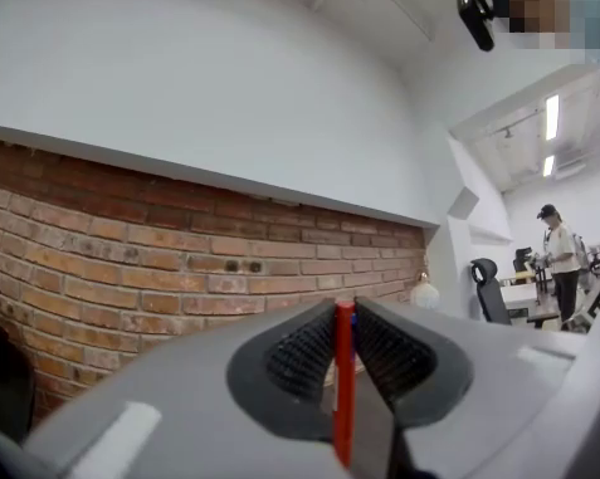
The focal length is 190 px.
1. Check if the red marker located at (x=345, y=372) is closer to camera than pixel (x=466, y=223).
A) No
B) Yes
B)
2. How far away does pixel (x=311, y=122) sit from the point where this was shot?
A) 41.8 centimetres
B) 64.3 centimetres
B)
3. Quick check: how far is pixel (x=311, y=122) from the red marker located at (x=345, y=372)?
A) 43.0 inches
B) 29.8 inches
B)
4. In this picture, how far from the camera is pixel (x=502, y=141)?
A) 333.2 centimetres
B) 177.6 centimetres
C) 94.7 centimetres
B)
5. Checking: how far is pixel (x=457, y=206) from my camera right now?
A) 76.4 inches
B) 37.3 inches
B)
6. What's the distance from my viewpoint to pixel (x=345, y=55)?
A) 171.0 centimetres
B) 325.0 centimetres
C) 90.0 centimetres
C)
